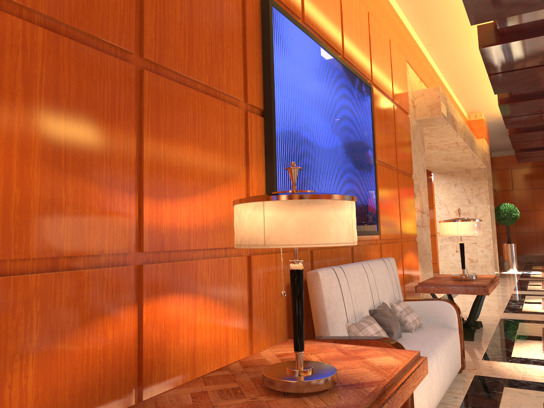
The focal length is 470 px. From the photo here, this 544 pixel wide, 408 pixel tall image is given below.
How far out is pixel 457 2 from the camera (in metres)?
6.26

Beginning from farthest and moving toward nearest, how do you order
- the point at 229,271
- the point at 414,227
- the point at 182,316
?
1. the point at 414,227
2. the point at 229,271
3. the point at 182,316

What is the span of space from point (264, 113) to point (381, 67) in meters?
2.81

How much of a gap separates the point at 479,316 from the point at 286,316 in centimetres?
455

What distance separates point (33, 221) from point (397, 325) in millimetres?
2584

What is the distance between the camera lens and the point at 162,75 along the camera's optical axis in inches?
81.7

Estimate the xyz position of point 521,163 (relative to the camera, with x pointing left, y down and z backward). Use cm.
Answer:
(-934, -79, -1758)

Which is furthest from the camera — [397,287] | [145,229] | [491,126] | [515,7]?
[491,126]

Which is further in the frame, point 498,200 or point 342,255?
point 498,200

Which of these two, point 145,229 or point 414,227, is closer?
point 145,229

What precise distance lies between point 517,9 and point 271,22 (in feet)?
10.0

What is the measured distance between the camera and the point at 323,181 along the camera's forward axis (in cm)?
336

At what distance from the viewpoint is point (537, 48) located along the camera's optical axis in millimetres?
5575

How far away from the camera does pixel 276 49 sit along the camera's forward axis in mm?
2884

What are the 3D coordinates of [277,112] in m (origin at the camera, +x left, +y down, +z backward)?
(-0.03, -0.44, -2.83)

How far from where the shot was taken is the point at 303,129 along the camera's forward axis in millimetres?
3133

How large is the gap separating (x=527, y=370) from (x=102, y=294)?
3631mm

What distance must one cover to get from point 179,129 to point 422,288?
3.78 metres

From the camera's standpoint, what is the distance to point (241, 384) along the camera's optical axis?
1715 millimetres

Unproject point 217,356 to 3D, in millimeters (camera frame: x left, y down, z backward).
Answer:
(257, 807, -2221)

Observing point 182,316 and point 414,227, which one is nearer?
point 182,316

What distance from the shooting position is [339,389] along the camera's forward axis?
5.33 ft

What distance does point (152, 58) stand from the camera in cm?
199
